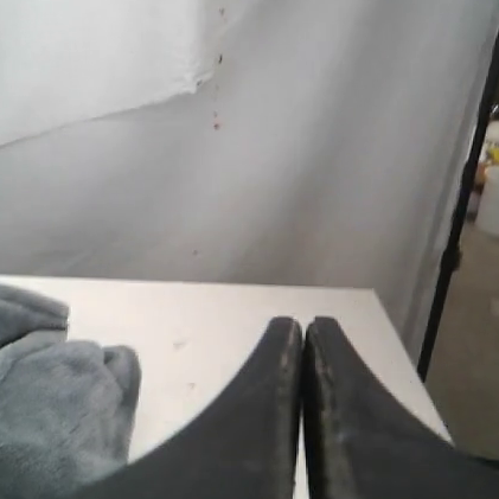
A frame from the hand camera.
Tell me whether the jaws would still fall short of the blue-grey towel near <26, 410> once pushed 12 cm along their axis. Format: JSON
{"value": true}
Work out how much the end effector should move sideways and vertically to point at the blue-grey towel near <26, 410>. Measure in cm. Format: JSON Count right and down as positive.
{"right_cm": -20.2, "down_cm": 21.3}
